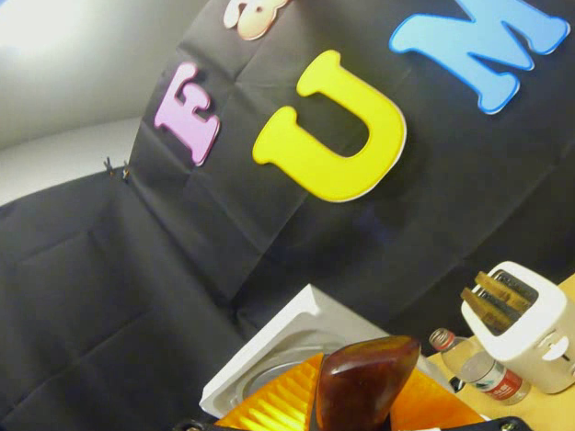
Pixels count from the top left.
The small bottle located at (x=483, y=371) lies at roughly 11 in from the camera.
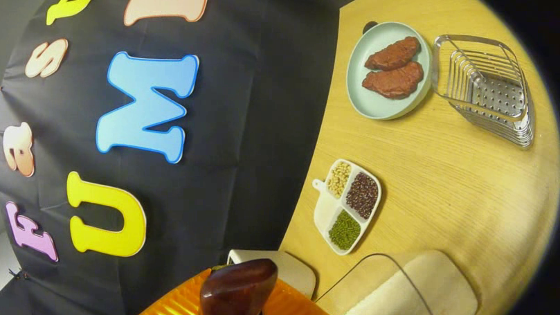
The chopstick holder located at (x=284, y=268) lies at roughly 16 in from the camera.
